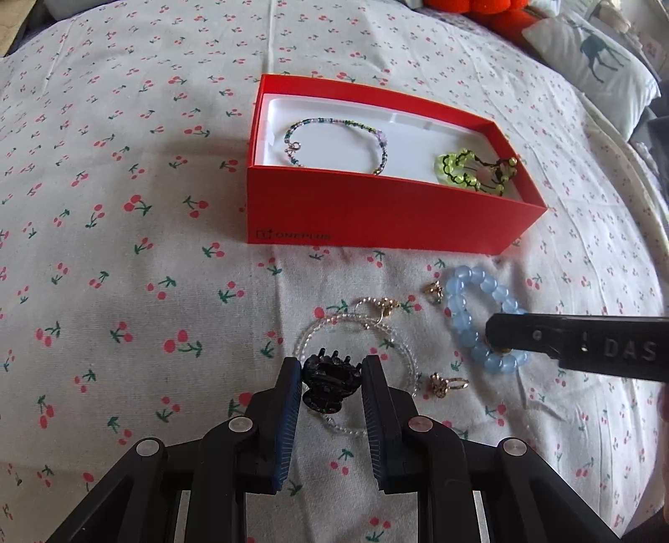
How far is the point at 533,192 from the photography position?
6.63 inches

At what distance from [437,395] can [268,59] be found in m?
0.33

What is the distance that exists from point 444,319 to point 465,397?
0.05 metres

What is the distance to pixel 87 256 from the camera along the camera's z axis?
130mm

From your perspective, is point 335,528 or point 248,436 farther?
point 335,528

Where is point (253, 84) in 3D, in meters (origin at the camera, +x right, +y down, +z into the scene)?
(-0.072, -0.174, 0.224)

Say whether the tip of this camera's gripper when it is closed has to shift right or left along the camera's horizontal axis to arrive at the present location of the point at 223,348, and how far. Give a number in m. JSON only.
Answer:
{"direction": "left", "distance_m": 0.052}

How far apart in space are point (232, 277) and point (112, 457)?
0.11m

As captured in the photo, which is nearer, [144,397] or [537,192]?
[144,397]

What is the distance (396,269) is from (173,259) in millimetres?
124

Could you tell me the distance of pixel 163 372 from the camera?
12.3 cm

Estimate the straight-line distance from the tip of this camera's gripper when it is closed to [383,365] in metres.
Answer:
0.03

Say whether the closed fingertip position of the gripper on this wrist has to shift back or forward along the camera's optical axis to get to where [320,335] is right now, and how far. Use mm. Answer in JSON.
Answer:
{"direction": "forward", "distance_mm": 19}

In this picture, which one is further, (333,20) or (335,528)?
(333,20)

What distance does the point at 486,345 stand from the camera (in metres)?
0.17

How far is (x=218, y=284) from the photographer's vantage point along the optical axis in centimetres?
14.5

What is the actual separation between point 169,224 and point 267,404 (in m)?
0.12

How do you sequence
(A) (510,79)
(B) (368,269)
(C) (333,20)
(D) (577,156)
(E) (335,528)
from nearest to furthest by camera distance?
(E) (335,528)
(B) (368,269)
(C) (333,20)
(D) (577,156)
(A) (510,79)

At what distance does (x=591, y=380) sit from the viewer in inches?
6.38

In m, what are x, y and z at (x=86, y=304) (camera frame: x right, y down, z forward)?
(-0.129, 0.012, 0.121)

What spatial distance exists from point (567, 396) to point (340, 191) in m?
0.20

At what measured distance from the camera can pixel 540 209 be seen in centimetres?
15.8

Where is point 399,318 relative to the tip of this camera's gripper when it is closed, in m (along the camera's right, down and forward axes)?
(0.036, -0.014, 0.035)

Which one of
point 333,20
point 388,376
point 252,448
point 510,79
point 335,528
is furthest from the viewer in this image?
point 510,79

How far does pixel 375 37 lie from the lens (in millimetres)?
295

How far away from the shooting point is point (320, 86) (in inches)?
6.68

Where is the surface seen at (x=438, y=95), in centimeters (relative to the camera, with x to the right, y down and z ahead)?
(11.6, -20.8, 28.4)
